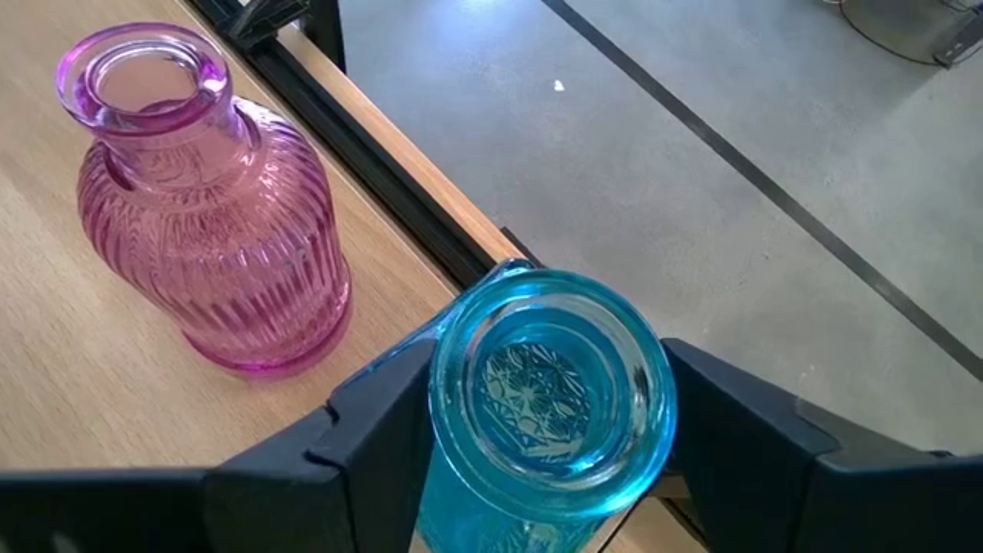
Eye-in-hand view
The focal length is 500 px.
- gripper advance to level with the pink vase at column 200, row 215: 1.9 cm
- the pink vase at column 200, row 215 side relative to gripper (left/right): left
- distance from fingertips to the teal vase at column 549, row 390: 1.7 cm
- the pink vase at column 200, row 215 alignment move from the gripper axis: left 8.2 cm, up 2.8 cm
